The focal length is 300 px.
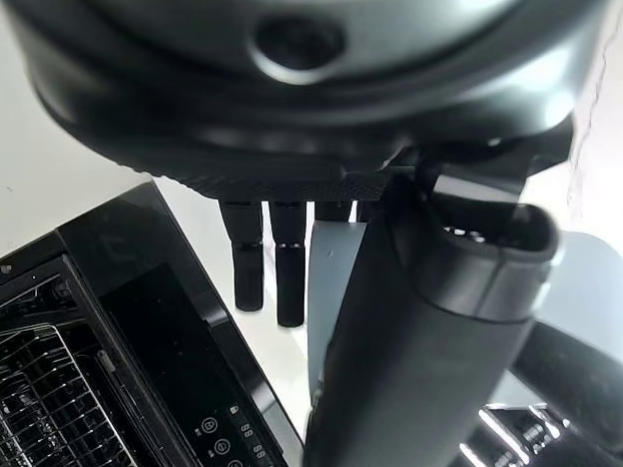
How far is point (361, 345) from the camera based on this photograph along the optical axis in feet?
0.253

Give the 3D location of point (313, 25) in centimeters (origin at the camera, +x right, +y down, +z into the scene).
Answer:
(0.0, -3.2, 4.9)

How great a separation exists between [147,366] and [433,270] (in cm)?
37.2

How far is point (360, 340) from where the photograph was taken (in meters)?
0.077

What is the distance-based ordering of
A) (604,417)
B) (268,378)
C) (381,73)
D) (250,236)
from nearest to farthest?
(381,73) < (604,417) < (250,236) < (268,378)

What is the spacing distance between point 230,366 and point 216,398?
0.042 metres

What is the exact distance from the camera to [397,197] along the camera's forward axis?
0.218 feet

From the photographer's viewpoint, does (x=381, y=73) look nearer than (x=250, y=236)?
Yes

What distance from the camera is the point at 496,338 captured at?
0.064 meters

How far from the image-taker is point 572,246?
0.365 ft

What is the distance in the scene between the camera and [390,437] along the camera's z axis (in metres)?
0.077

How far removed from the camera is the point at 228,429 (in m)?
0.339

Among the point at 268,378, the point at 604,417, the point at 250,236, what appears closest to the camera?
the point at 604,417

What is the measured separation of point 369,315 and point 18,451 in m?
0.517

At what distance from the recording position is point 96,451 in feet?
1.190

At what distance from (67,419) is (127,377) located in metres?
0.105

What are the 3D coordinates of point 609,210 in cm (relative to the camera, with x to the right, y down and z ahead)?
(71.2, -5.4, 69.8)

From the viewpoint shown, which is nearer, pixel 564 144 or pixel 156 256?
pixel 564 144

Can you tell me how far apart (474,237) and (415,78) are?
0.032 meters

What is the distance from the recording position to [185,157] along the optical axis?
6.9cm

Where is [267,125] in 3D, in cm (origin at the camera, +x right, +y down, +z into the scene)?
(-0.9, -2.1, 6.1)

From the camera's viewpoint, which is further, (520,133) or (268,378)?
(268,378)

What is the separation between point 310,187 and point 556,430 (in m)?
0.172
